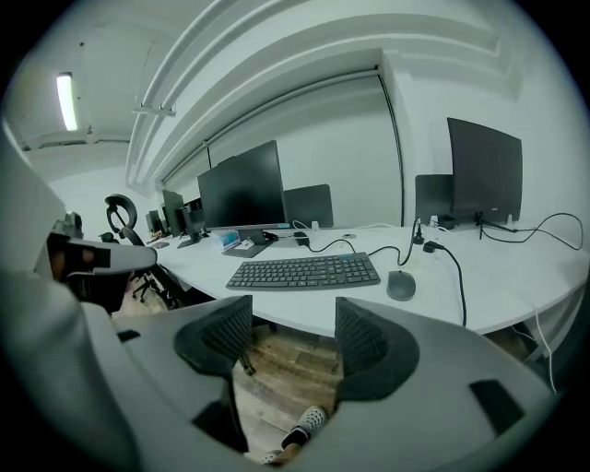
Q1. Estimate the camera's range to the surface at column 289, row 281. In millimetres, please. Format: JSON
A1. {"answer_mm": 354}

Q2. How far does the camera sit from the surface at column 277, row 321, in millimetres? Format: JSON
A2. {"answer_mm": 262}

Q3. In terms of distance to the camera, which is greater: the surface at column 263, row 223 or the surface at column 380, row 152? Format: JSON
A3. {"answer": "surface at column 380, row 152"}

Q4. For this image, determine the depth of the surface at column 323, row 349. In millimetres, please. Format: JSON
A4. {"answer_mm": 756}

